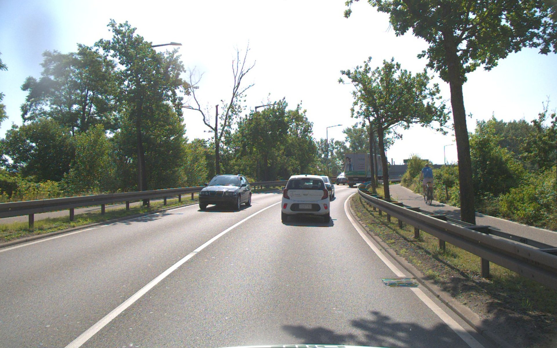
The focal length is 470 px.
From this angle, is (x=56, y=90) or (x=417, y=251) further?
(x=56, y=90)

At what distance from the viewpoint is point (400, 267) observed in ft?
25.2

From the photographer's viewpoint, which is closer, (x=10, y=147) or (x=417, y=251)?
(x=417, y=251)

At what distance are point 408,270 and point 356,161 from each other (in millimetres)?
45293

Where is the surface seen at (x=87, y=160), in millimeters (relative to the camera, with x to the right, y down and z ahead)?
(-12431, -624, 29739)

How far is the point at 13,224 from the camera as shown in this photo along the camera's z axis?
41.3 ft

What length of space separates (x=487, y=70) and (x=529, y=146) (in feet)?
49.1

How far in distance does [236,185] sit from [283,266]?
43.2 ft

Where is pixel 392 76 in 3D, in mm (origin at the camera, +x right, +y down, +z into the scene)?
(4612, -3770, 19690)

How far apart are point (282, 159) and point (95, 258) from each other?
5202 centimetres

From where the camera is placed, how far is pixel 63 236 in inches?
431

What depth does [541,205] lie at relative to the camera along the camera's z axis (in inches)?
487

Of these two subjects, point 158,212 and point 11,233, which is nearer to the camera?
point 11,233

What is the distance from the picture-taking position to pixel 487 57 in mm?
10191

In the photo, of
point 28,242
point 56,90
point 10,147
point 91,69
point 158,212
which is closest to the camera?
point 28,242

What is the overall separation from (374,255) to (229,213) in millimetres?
9951

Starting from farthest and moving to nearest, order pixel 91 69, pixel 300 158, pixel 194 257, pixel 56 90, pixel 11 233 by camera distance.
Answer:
pixel 300 158
pixel 91 69
pixel 56 90
pixel 11 233
pixel 194 257

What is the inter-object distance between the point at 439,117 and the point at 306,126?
157 feet

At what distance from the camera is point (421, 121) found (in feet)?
58.8

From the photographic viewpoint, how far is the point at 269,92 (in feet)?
149

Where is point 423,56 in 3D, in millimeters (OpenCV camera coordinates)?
(2841, -2200, 9455)

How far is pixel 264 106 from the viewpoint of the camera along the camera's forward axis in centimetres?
4539

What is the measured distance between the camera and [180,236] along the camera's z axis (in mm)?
11483
